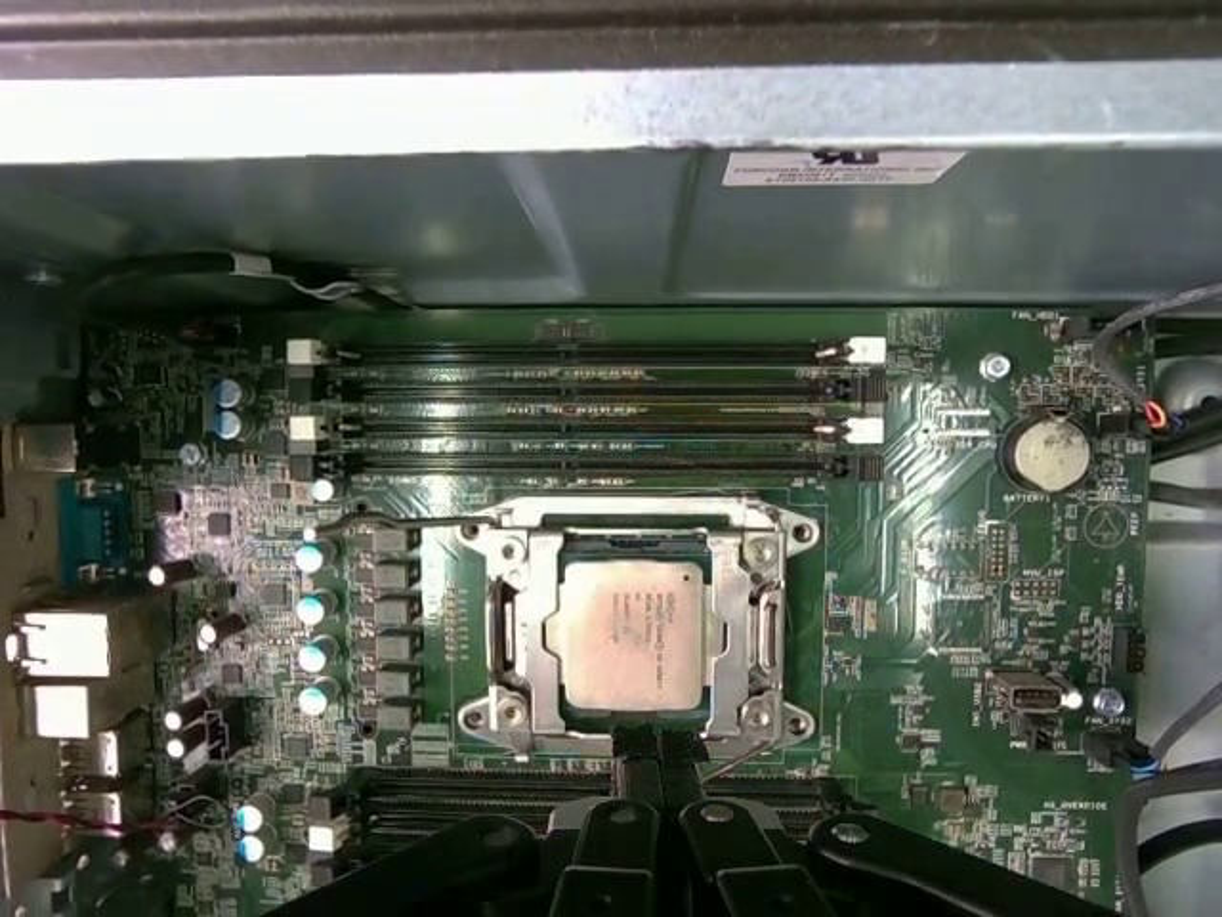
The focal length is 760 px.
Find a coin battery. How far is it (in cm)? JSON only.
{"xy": [1047, 453], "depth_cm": 20.3}
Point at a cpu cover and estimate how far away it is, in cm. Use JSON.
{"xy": [631, 545], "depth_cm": 21.2}
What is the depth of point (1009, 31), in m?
0.061
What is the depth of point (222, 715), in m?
0.214
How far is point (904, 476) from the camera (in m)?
0.211
